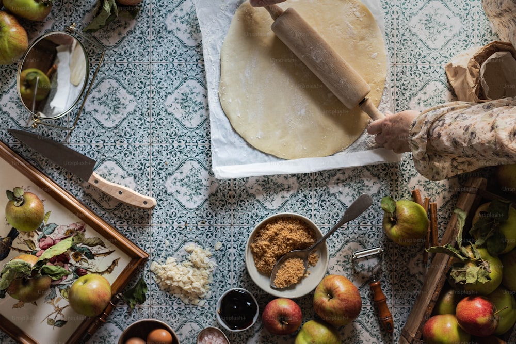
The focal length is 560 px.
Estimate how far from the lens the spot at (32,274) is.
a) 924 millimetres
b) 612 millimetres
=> a
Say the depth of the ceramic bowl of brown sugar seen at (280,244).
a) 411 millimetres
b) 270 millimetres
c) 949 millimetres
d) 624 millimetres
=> c
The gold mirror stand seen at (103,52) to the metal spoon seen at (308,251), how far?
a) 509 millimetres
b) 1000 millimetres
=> a
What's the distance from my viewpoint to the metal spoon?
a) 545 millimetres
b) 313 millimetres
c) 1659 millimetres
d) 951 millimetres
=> d
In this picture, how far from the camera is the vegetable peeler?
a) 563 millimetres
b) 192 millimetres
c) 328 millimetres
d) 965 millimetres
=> d
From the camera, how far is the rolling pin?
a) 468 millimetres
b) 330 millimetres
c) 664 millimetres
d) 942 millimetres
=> d
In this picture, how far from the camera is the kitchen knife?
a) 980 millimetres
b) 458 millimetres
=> a
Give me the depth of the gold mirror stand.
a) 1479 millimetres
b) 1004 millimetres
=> b
